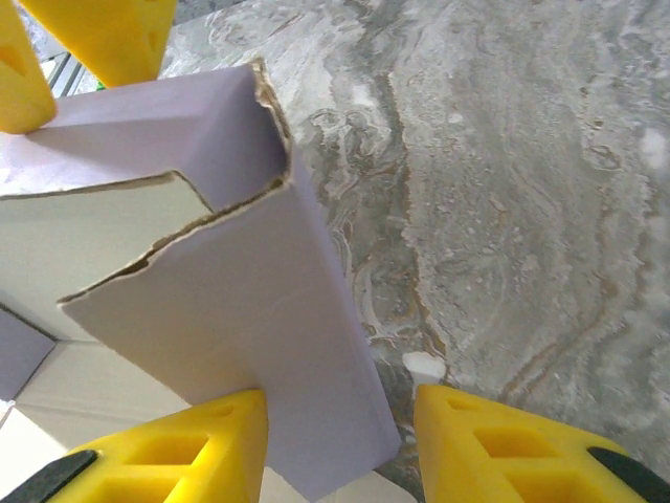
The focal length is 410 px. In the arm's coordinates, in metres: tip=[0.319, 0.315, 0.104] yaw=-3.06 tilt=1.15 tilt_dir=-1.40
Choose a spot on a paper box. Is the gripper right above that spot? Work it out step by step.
Paper box: pixel (231, 303)
Where the gripper would land: (380, 471)
Error right in the picture ≈ -0.012 m
Error up in the picture ≈ 0.006 m
Picture right, in the arm's axes = (cos(yaw), sin(yaw)) = (cos(-3.06), sin(-3.06)) = (-0.997, -0.082)
Picture up, in the arm's axes = (-sin(yaw), cos(yaw)) = (0.082, -0.997)
Move = error right × picture right + error up × picture up = -0.012 × (-0.997, -0.082) + 0.006 × (0.082, -0.997) = (0.012, -0.005) m
Target = tip + move = (0.319, 0.315) + (0.012, -0.005) = (0.331, 0.310) m
Length of the move = √(0.012² + (-0.005)²) = 0.013 m
Lined up (within 0.02 m)? 0.013 < 0.02, so yes
